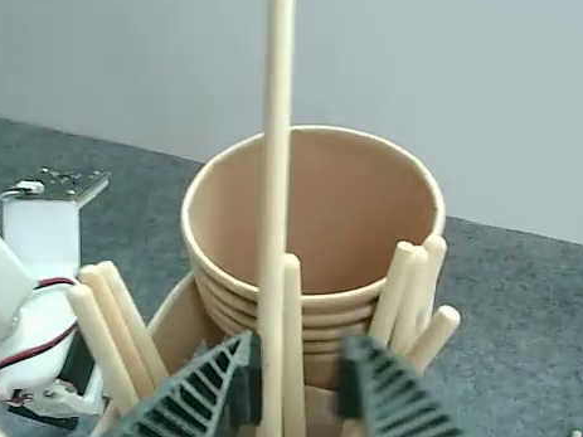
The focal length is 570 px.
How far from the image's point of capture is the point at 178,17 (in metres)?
0.462

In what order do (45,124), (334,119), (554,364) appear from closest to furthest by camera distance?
1. (554,364)
2. (334,119)
3. (45,124)

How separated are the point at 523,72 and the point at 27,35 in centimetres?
43.5

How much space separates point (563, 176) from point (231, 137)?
0.271 metres

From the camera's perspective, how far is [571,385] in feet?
1.060

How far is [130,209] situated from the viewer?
0.459 m

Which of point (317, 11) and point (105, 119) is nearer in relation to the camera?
point (317, 11)

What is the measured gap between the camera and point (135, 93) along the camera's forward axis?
0.525 m

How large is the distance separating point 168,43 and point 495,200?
0.292 m

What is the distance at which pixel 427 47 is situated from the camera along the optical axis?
0.386 m

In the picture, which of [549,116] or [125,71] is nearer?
[549,116]

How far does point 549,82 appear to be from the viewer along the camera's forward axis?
36.4 centimetres

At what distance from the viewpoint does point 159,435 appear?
0.090 metres

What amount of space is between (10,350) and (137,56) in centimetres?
33.9

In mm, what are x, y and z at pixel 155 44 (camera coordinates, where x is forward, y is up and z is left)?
(485, 145, 114)

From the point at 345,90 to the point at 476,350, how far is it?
0.210 m

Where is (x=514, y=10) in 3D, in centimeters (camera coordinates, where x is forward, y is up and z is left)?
(35.1, 12.7, -13.7)

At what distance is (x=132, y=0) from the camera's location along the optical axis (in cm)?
47.0

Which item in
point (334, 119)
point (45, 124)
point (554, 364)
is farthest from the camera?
point (45, 124)

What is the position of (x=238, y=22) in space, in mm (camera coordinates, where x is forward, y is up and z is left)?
(441, 150, 40)

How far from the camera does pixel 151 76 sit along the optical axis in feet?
1.660

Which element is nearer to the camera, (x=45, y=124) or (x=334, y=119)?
(x=334, y=119)

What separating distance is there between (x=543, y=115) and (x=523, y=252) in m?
0.100
